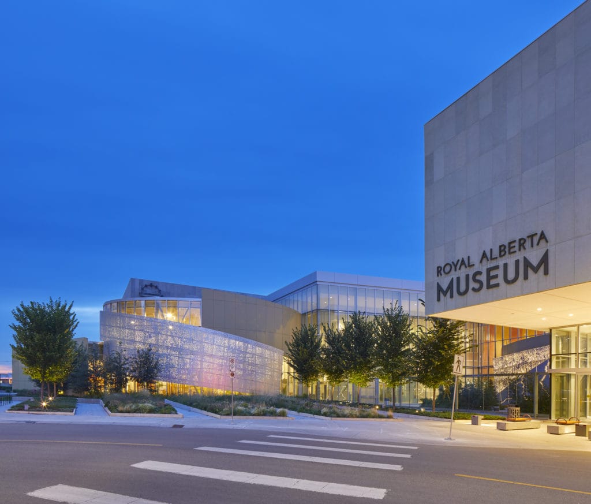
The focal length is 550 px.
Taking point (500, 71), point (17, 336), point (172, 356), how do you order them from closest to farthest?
1. point (500, 71)
2. point (17, 336)
3. point (172, 356)

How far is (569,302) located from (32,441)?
19.6m

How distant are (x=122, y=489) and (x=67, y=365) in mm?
26934

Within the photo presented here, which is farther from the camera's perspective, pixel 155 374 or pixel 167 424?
pixel 155 374

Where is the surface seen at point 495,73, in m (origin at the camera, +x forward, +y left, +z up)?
(23.00, -8.31, 7.43)

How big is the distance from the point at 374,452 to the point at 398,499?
20.6ft

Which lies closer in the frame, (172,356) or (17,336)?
(17,336)

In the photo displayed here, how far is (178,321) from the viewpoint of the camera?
180 ft

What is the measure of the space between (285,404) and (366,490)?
24.5 meters

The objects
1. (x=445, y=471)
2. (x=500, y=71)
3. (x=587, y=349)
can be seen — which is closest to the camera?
(x=445, y=471)

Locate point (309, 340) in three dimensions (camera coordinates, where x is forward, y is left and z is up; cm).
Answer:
(4647, -119, -741)

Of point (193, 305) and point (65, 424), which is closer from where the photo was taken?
point (65, 424)

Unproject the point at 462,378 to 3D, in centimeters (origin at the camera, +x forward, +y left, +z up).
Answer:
(3850, -1162, -879)

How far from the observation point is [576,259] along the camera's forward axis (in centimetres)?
1786

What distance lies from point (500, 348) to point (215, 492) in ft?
142

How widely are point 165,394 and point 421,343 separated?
25.9 m

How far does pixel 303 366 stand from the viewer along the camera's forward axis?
4597cm

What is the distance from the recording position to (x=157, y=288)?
6575 cm

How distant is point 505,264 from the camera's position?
2109cm

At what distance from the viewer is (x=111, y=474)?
38.1 feet

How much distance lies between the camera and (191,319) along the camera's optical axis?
181 feet

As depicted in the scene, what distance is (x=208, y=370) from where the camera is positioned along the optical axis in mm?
49438

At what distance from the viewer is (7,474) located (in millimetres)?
11438
